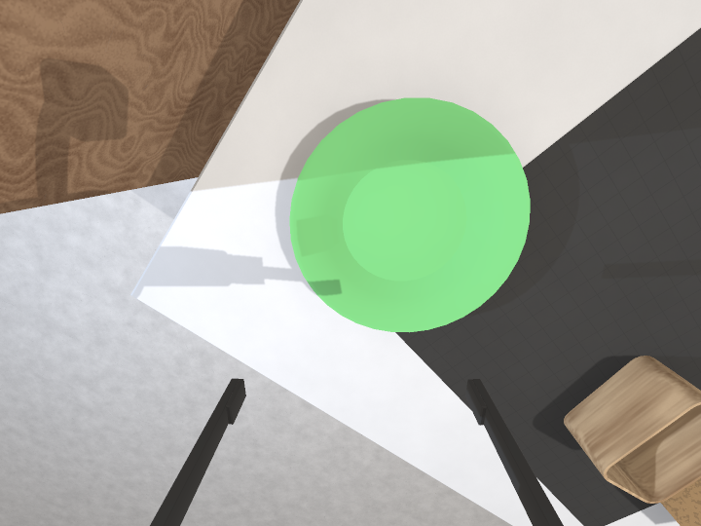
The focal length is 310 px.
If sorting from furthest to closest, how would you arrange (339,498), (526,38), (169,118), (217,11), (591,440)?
(339,498) > (169,118) > (217,11) > (591,440) > (526,38)

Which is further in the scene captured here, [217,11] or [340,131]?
[217,11]

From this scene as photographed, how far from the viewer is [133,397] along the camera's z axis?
134.8 cm

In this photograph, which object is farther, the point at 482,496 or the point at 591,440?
the point at 482,496

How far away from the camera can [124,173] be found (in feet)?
1.137

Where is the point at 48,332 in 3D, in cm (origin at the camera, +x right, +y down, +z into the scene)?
(-121.9, 28.1, 123.8)

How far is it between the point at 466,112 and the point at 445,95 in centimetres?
2.6

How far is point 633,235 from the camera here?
219 mm

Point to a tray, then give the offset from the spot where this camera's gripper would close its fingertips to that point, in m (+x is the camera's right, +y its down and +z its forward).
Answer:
[637,419], offset (0.214, 0.064, 0.099)

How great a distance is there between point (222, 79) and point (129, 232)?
0.923 meters

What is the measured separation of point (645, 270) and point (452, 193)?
0.160 metres

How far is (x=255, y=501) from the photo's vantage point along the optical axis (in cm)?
157.1

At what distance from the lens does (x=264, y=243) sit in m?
0.228

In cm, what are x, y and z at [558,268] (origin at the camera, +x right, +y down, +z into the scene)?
(15.5, 0.4, 22.9)

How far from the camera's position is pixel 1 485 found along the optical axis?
1.577 m

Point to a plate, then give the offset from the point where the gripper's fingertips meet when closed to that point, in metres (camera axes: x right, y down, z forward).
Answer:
(410,214), offset (0.040, -0.087, 0.081)

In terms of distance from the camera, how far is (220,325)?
0.255 m

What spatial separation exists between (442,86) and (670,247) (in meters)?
0.202

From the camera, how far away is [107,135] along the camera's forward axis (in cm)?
28.7
